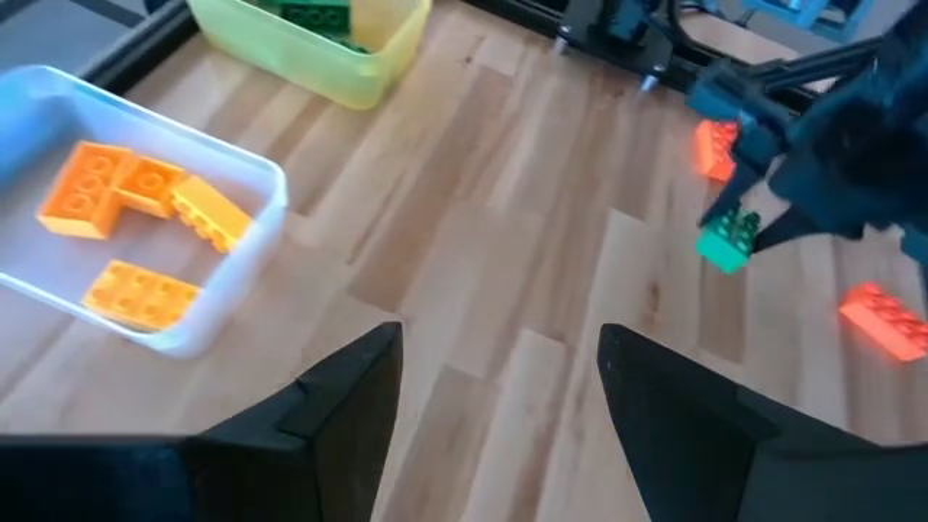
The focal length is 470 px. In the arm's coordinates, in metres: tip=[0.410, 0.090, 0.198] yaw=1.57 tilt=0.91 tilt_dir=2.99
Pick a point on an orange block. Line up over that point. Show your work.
Orange block: at (875, 311)
Where the gripper would land: (421, 472)
Error right in the image ≈ 0.378 m
Error up in the image ≈ 0.132 m
Image right, in the arm's axes = (cos(yaw), sin(yaw)) = (cos(1.57), sin(1.57)) = (0.001, 1.000)
Image up, in the arm's axes = (-sin(yaw), cos(yaw)) = (-1.000, 0.001)
Move = error right × image right + error up × image up = 0.378 × (0.001, 1.000) + 0.132 × (-1.000, 0.001) = (-0.132, 0.378) m
Goal = tip + move = (0.410, 0.090) + (-0.132, 0.378) = (0.278, 0.468) m
Distance to move = √((-0.132)² + 0.378²) = 0.400 m
Lined up to begin with (within 0.02 m)? 0.400 ≥ 0.02, so no
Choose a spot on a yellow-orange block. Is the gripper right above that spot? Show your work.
Yellow-orange block: at (147, 183)
Where the gripper would land: (421, 472)
Error right in the image ≈ -0.199 m
Error up in the image ≈ 0.171 m
Image right, in the arm's axes = (cos(yaw), sin(yaw)) = (cos(1.57), sin(1.57)) = (0.001, 1.000)
Image up, in the arm's axes = (-sin(yaw), cos(yaw)) = (-1.000, 0.001)
Move = error right × image right + error up × image up = -0.199 × (0.001, 1.000) + 0.171 × (-1.000, 0.001) = (-0.171, -0.199) m
Goal = tip + move = (0.410, 0.090) + (-0.171, -0.199) = (0.239, -0.109) m
Distance to move = √((-0.171)² + (-0.199)²) = 0.262 m
Lined up (within 0.02 m)? 0.262 ≥ 0.02, so no
